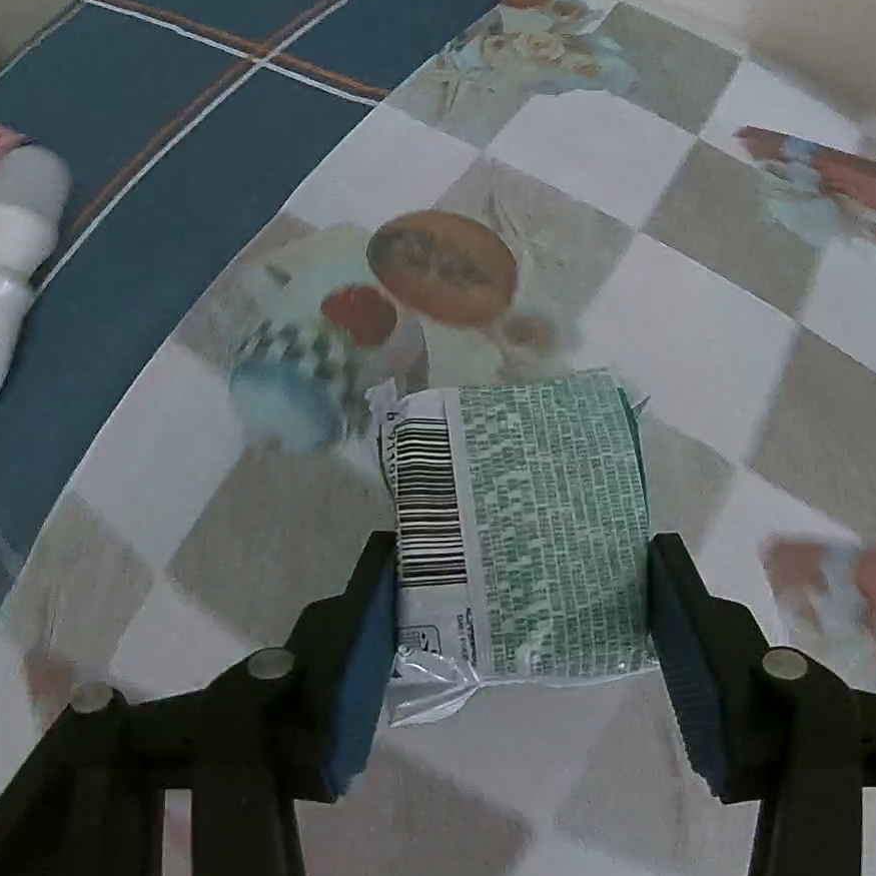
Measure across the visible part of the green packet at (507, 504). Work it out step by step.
Physical size ≈ 5.8 cm
Opposite edges: (494, 386), (527, 681)
Size in pixels = √((527 - 494)² + (681 - 386)²) = 297 px
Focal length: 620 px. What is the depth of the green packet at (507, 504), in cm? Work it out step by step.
Distance = focal length × physical size / size in pixels = 620 × 5.8 / 297 = 12.1 cm
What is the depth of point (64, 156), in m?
0.213
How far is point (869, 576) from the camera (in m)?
0.171
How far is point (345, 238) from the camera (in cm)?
20.2
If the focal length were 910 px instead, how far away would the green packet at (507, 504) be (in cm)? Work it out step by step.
Distance = focal length × physical size / size in pixels = 910 × 5.8 / 297 = 17.8 cm
